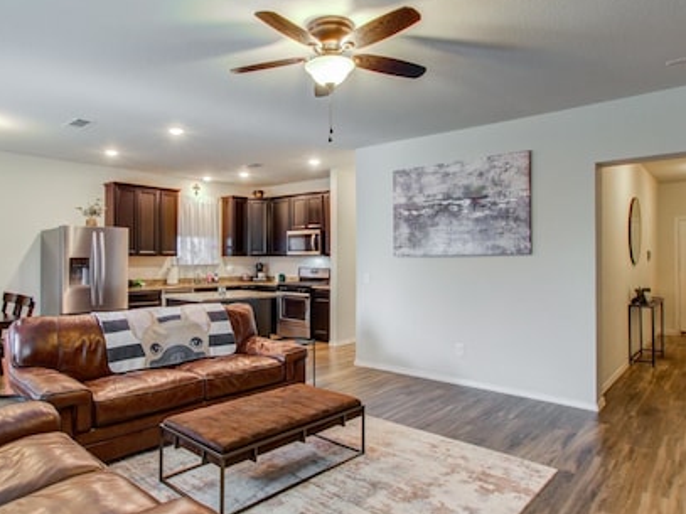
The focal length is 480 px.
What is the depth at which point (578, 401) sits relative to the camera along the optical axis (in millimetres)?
4614

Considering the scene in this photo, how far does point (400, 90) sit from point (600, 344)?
2.97 m

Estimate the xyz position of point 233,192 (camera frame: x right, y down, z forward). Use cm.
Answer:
(-199, -114, 848)

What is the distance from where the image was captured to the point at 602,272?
4916mm

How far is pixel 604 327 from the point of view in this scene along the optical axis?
506 centimetres

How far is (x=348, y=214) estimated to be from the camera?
24.3 ft

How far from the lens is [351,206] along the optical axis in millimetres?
7438

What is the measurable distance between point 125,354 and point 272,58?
244 cm

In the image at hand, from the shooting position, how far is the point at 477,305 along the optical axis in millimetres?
5195

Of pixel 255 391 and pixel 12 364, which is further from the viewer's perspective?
pixel 255 391

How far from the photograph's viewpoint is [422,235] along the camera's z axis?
5.52m

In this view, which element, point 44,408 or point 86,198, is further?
point 86,198

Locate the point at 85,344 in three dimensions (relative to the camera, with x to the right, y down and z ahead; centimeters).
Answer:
(-193, 65, 341)

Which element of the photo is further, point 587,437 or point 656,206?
point 656,206

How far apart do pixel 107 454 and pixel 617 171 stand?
19.4 ft

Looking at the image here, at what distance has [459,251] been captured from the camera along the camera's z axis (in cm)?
526

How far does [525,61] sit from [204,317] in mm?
3182

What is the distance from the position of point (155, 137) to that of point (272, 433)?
3.72 meters

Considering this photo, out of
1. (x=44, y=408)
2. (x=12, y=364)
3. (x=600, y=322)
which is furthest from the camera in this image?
(x=600, y=322)

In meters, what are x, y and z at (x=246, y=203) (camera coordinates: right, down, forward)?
(-1.73, -0.95, 8.41)

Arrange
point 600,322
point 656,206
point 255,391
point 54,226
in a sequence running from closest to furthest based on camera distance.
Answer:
point 255,391 → point 600,322 → point 54,226 → point 656,206

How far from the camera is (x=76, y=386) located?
9.39 ft

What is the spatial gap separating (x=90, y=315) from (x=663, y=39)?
14.3ft
